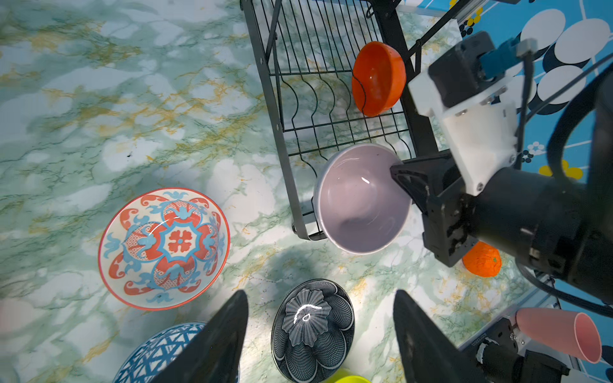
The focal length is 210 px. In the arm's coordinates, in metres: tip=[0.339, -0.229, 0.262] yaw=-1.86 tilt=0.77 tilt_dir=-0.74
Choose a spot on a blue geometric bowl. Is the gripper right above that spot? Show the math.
Blue geometric bowl: at (162, 347)
Where the gripper would land: (251, 252)
Offset right in the image ≈ -0.089 m
Offset up in the image ≈ -0.079 m
Image right, in the arm's axes = (cos(yaw), sin(yaw)) = (cos(-1.86), sin(-1.86)) = (-0.285, -0.958)
Image up, in the arm's axes = (-sin(yaw), cos(yaw)) = (0.958, -0.285)
Move = offset right * image right + offset up * image up = -0.089 * (-0.285, -0.958) + (-0.079) * (0.958, -0.285) = (-0.050, 0.108) m
Goal = tip + move = (0.339, -0.229) + (-0.050, 0.108) = (0.289, -0.121) m
Length of the move = sqrt((-0.050)^2 + 0.108^2) = 0.119 m
Lined up (within 0.02 m)? 0.119 >= 0.02, so no
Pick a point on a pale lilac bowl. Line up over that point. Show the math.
Pale lilac bowl: at (360, 202)
Where the gripper would land: (251, 252)
Offset right in the image ≈ 0.118 m
Offset up in the image ≈ 0.061 m
Image right, in the arm's axes = (cos(yaw), sin(yaw)) = (cos(-1.86), sin(-1.86)) = (-0.285, -0.958)
Image up, in the arm's axes = (-sin(yaw), cos(yaw)) = (0.958, -0.285)
Move = offset right * image right + offset up * image up = 0.118 * (-0.285, -0.958) + 0.061 * (0.958, -0.285) = (0.025, -0.130) m
Goal = tip + move = (0.339, -0.229) + (0.025, -0.130) = (0.364, -0.359) m
Length of the move = sqrt(0.025^2 + (-0.130)^2) = 0.132 m
Lined up already (within 0.02 m)? 0.132 >= 0.02, so no
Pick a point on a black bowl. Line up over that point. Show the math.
Black bowl: at (314, 326)
Where the gripper would land: (251, 252)
Offset right in the image ≈ 0.094 m
Offset up in the image ≈ -0.101 m
Image right, in the arm's axes = (cos(yaw), sin(yaw)) = (cos(-1.86), sin(-1.86)) = (-0.285, -0.958)
Image up, in the arm's axes = (-sin(yaw), cos(yaw)) = (0.958, -0.285)
Move = offset right * image right + offset up * image up = 0.094 * (-0.285, -0.958) + (-0.101) * (0.958, -0.285) = (-0.124, -0.061) m
Goal = tip + move = (0.339, -0.229) + (-0.124, -0.061) = (0.215, -0.290) m
Length of the move = sqrt((-0.124)^2 + (-0.061)^2) = 0.138 m
Lined up already (within 0.02 m)? 0.138 >= 0.02, so no
